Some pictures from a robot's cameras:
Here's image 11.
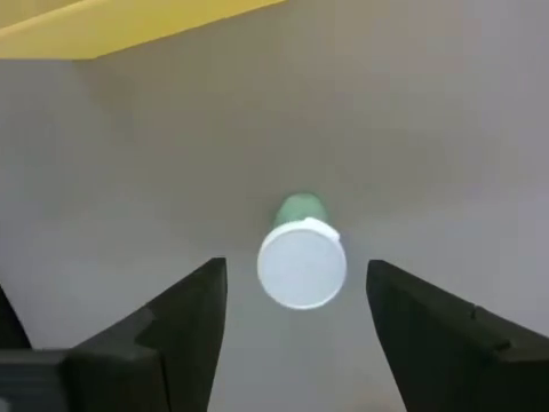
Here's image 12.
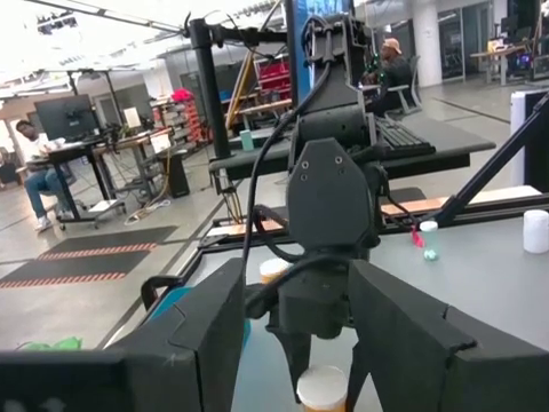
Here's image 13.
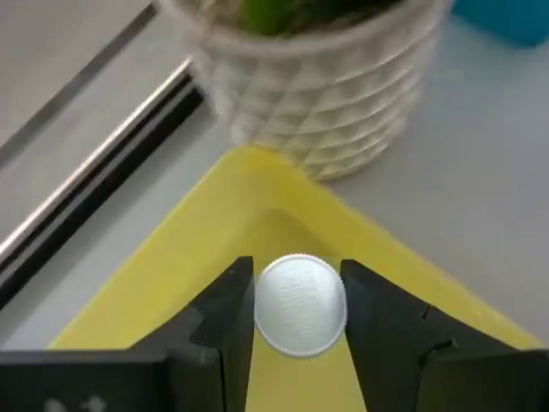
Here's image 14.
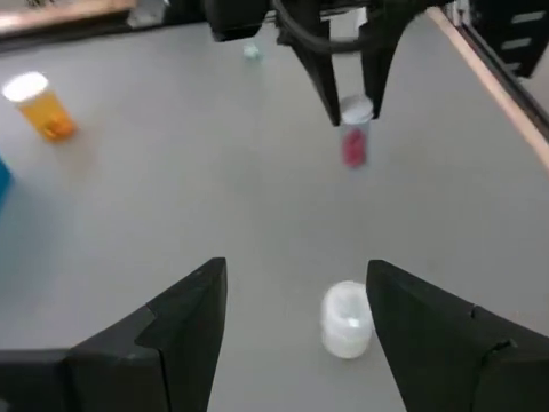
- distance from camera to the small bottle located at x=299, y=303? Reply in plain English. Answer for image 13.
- Roughly 0.098 meters from the viewpoint.
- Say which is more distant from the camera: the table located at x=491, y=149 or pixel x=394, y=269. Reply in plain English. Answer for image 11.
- Looks like the table located at x=491, y=149.
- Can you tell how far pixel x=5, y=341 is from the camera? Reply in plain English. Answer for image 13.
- Depth: 0.245 meters.
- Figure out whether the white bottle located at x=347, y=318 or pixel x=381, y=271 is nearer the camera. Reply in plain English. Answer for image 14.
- Pixel x=381, y=271, by the look of it.
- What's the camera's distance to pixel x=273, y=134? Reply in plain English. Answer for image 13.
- Roughly 0.190 meters from the viewpoint.
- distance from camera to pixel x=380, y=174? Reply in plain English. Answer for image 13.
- Its depth is about 0.245 meters.
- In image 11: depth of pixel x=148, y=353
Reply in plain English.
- That's 0.055 meters.
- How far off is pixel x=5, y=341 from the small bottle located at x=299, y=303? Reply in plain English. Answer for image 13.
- Roughly 0.250 meters in a straight line.
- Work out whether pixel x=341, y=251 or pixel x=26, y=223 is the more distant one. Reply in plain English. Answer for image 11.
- It would be pixel x=26, y=223.
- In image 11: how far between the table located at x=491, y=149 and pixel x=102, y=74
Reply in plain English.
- About 0.171 meters apart.
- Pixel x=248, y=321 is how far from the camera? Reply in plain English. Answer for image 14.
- The depth is 0.279 meters.
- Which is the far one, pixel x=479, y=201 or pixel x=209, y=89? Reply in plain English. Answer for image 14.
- Pixel x=209, y=89, I'd say.
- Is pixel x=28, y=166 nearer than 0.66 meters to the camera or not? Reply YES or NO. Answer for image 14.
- YES.
